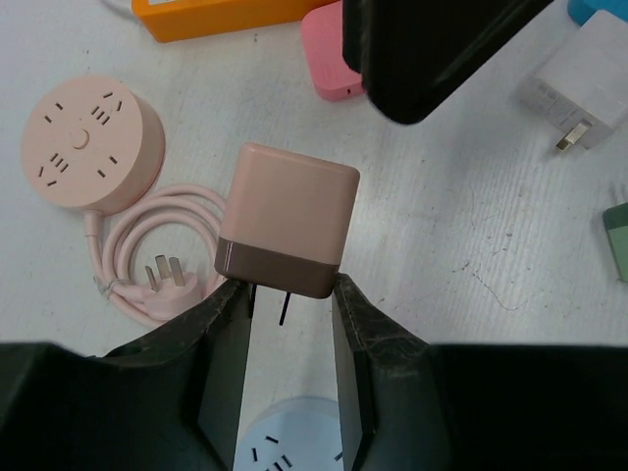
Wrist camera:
Query: To swap the pink round socket block near x=90, y=142 and the blue round socket block near x=294, y=446, which way should someone at the camera slide the blue round socket block near x=294, y=446, right or left? Return JSON.
Result: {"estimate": "left"}
Query: If the items were listed from top to bottom as they appear in the image, would the blue round socket block near x=294, y=446 come after the pink round socket block near x=90, y=142? Return JSON.
Result: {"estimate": "yes"}
Query: If the two objects were slid sideways until they lined up along the camera's line of sight, which would be blocked from view, the plug or the pink round socket block near x=90, y=142? Return JSON.
Result: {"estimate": "the pink round socket block"}
Query: If this photo were converted to a disparity image with closer points shown lighter, which would be lighter, the plug or the blue round socket block near x=294, y=446? Return JSON.
Result: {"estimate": "the plug"}
Query: If the image were displayed upside down on a monitor, which of the plug or the pink round socket block near x=90, y=142 would a viewer see further down the screen? Return JSON.
Result: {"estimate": "the pink round socket block"}
Query: If the image were rotated 90 degrees counterclockwise, would the blue round socket block near x=294, y=446 be above or below the pink round socket block near x=90, y=142? Return JSON.
Result: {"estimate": "above"}
